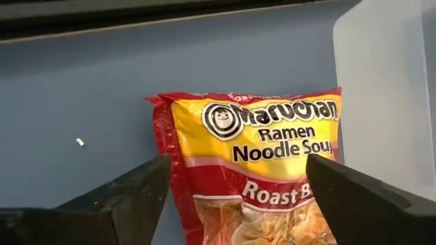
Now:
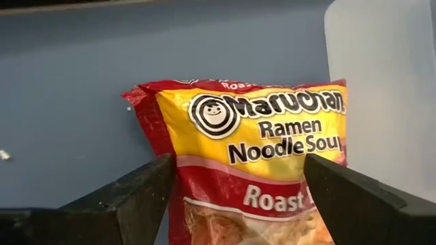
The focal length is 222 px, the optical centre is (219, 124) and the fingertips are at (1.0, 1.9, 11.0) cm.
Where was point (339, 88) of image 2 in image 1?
[333, 97]
